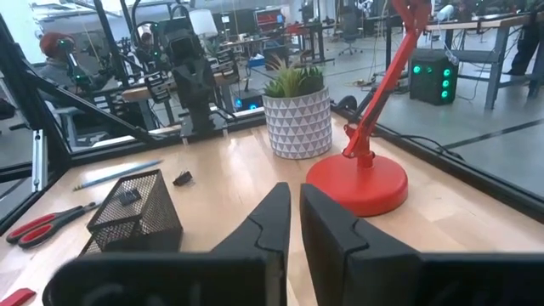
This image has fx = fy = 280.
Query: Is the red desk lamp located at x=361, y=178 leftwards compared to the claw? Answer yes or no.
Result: No
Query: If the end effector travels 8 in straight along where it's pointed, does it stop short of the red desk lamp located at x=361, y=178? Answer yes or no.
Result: Yes
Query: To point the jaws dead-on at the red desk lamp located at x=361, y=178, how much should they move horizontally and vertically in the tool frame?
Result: Right: 4.6 in / down: 4.6 in
